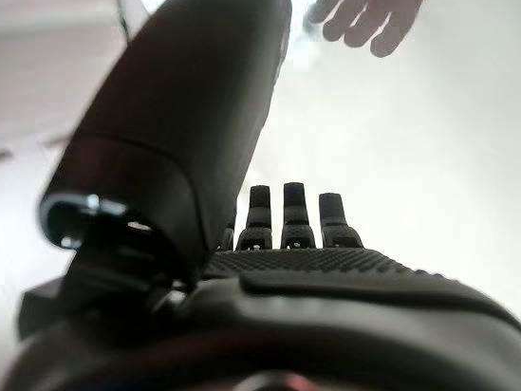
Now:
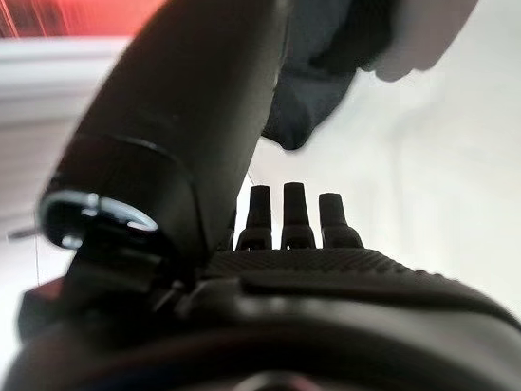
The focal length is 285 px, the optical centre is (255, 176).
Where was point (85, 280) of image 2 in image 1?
on the gripper
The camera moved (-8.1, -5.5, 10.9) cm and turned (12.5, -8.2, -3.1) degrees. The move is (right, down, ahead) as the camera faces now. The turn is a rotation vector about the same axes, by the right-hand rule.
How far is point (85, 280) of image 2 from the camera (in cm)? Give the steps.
Same point in image 1: it moves with the camera, so can't triangulate
Depth by eye ≈ 5.7 cm
